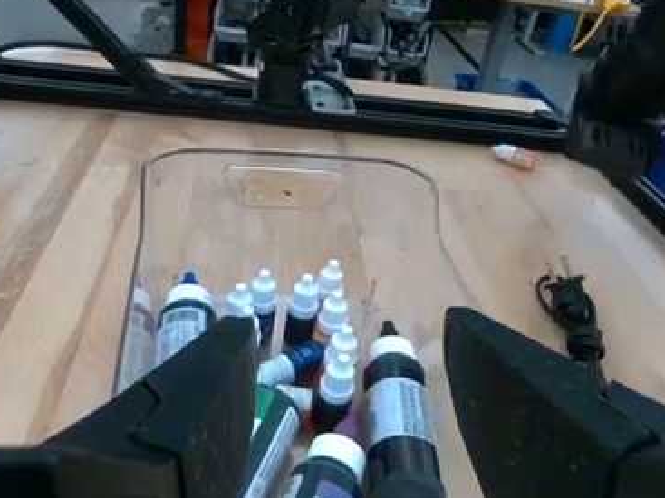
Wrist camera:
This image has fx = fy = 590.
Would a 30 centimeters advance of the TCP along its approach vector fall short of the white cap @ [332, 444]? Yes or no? No
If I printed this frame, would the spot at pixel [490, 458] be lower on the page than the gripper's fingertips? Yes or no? Yes
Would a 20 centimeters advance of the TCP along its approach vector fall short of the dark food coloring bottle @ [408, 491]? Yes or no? No
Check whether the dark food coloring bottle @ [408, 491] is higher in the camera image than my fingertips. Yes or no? No
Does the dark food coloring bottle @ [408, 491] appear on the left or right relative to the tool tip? Right
